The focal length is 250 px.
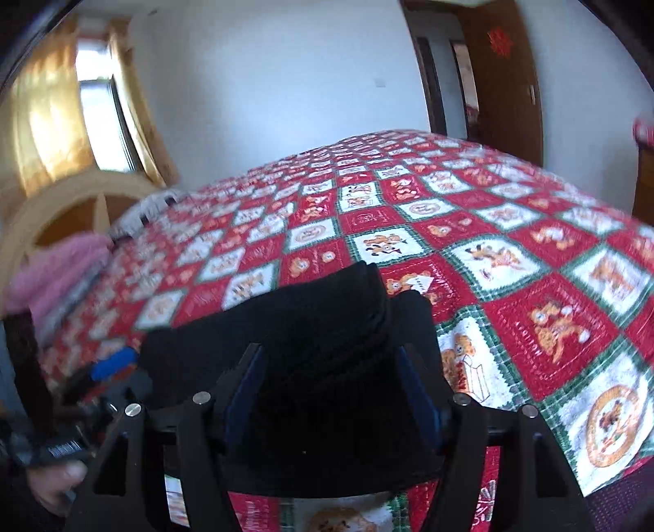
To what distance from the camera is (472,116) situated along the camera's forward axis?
2938mm

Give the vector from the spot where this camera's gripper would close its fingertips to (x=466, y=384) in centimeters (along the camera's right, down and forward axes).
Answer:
(8.9, 3.1, 0.7)

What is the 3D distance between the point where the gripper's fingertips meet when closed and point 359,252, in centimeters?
19.4

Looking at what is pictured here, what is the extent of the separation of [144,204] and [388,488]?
148.7 centimetres

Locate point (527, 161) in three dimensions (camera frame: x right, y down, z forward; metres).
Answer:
(1.895, -1.152, 1.626)

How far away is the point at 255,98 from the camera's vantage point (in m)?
1.75

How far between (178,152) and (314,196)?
2299 millimetres

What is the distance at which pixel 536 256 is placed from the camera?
0.19m

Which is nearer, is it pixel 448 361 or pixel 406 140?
pixel 448 361

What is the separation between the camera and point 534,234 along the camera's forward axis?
0.709 feet

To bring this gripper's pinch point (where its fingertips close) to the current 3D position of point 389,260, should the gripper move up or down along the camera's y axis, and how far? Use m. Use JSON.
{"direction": "up", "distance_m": 0.059}

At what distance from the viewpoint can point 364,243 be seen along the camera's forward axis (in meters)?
0.32

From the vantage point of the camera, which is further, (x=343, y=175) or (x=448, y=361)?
(x=343, y=175)

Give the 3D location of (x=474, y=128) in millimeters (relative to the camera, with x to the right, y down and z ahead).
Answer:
(2383, -2516, 3044)

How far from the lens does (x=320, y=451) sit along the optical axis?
0.12 metres

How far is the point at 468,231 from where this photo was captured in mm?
269

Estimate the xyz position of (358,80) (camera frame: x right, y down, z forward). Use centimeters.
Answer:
(26.2, -181.7, 172.3)

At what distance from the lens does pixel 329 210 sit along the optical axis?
18.31 inches

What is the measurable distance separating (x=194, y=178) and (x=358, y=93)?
1.78 m

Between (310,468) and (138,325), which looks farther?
(138,325)

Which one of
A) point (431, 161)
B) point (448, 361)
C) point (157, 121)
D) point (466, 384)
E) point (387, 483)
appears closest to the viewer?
point (387, 483)

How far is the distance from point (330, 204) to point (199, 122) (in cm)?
225.7

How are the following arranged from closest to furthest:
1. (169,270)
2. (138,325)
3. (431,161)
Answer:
(138,325)
(169,270)
(431,161)

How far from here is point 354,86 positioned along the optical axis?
5.769 feet

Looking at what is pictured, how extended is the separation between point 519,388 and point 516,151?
274.6cm

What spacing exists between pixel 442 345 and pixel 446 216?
223 mm

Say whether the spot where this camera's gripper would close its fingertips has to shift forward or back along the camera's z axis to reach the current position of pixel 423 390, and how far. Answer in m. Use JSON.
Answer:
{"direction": "back", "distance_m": 0.056}
